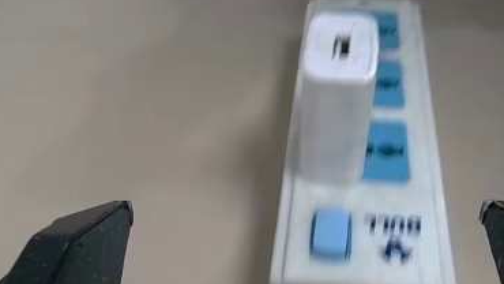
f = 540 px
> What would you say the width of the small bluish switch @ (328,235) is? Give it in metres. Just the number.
0.011
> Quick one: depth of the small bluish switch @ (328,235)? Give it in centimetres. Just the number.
15.4
